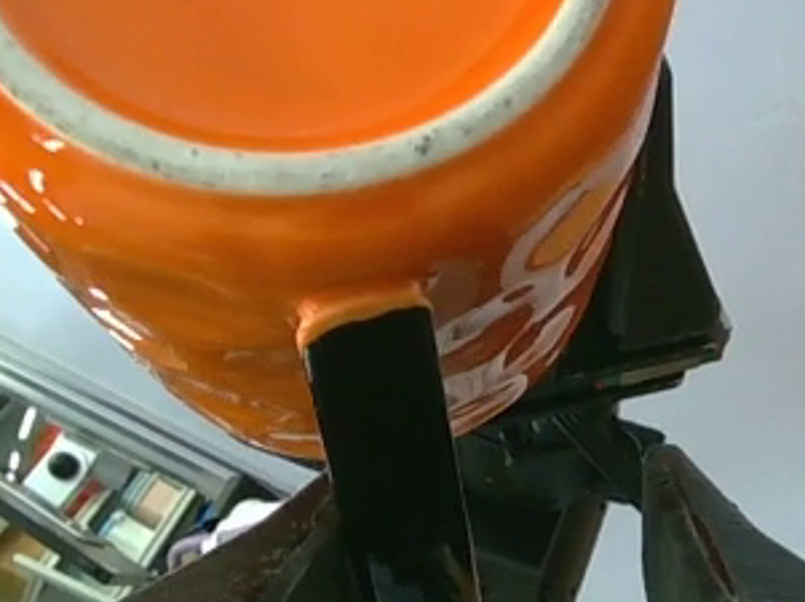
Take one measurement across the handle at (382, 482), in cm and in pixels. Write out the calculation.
Physical size ~ 1.3 cm
Edges: (331, 492), (455, 470)
Size in the image = sqrt((455 - 331)**2 + (492 - 470)**2) = 126 px
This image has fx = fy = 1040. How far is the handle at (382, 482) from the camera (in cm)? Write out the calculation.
Depth = focal length * physical size / size in the image = 1040 * 1.3 / 126 = 10.7 cm
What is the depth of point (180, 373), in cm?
12.6
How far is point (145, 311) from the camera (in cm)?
10.7
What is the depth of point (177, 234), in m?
0.09
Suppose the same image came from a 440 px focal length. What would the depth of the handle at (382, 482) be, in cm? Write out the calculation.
Depth = focal length * physical size / size in the image = 440 * 1.3 / 126 = 4.5 cm
